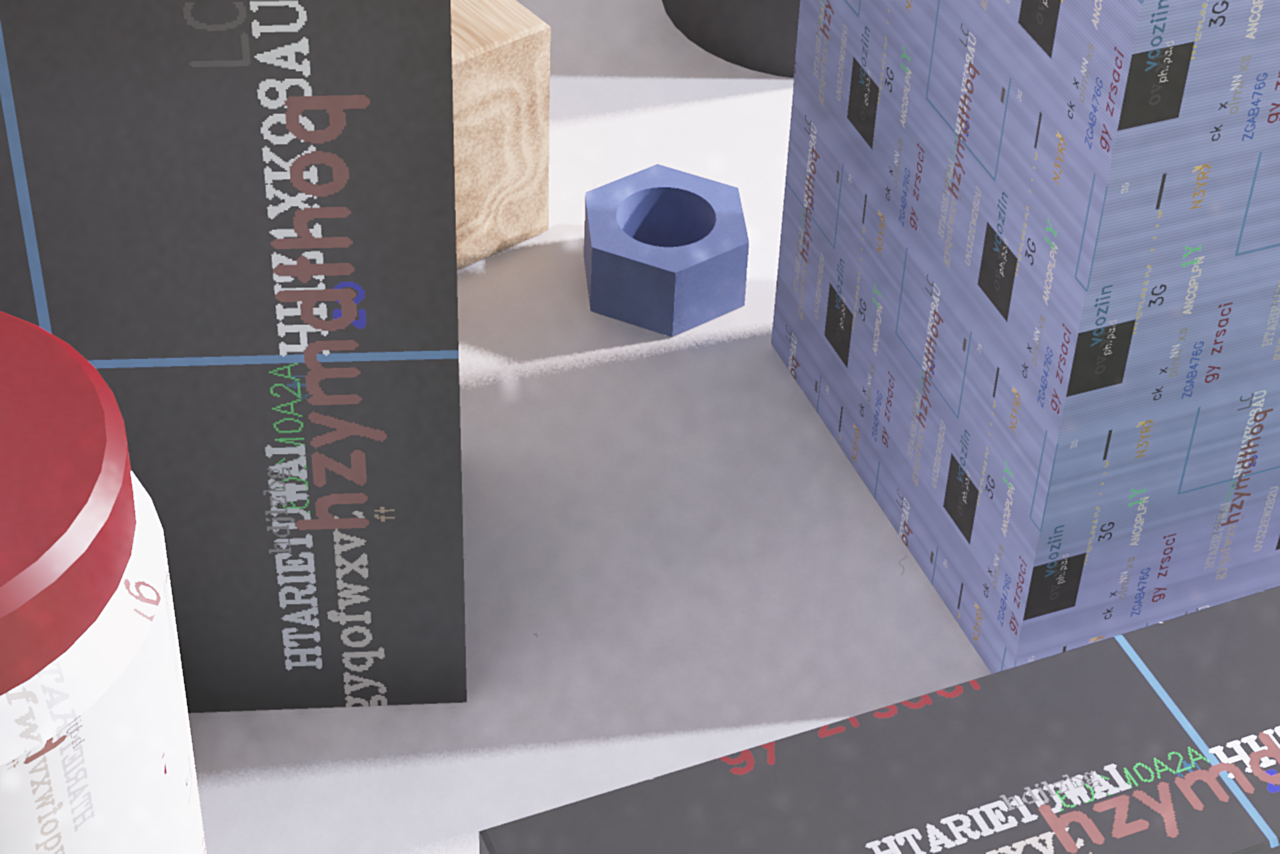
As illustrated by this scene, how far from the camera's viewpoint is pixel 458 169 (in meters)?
0.503

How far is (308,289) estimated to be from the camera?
1.205 ft

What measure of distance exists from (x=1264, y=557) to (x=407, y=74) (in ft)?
0.604

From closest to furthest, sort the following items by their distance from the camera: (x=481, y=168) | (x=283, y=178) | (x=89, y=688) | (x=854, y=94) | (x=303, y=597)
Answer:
(x=89, y=688)
(x=283, y=178)
(x=303, y=597)
(x=854, y=94)
(x=481, y=168)

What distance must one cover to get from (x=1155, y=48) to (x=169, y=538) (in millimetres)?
171

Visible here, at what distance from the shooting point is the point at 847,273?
0.459m

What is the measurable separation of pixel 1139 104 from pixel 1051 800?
103mm

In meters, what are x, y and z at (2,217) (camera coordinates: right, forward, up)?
(-0.091, 0.354, 0.030)

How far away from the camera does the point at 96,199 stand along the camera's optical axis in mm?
353

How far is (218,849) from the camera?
0.406 m

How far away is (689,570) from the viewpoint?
45.7 cm

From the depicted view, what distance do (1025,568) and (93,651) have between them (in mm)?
186

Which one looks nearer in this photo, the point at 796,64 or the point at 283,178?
the point at 283,178

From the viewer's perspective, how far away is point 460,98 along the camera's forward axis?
49.2 cm

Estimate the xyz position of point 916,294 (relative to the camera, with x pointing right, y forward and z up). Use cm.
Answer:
(4.8, 43.2, 2.3)

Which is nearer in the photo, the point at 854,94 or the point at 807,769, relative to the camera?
the point at 807,769

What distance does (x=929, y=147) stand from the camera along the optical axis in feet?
1.359
